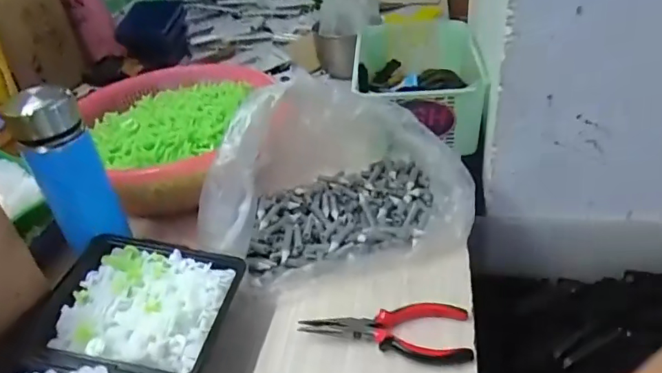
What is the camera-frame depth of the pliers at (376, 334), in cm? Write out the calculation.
Opposite edges: (299, 321), (464, 321)
Actual size across the line of sight ≈ 16.0 cm
Size in pixels = 464 - 299 = 165 px
Focal length ≈ 500 px
Distance = focal length · actual size / size in pixels = 500 · 16.0 / 165 = 48.5 cm
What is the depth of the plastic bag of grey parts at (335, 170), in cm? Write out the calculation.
Opposite edges: (203, 184), (475, 184)
Actual size across the line of sight ≈ 31.2 cm
Size in pixels = 475 - 203 = 272 px
Distance = focal length · actual size / size in pixels = 500 · 31.2 / 272 = 57.4 cm
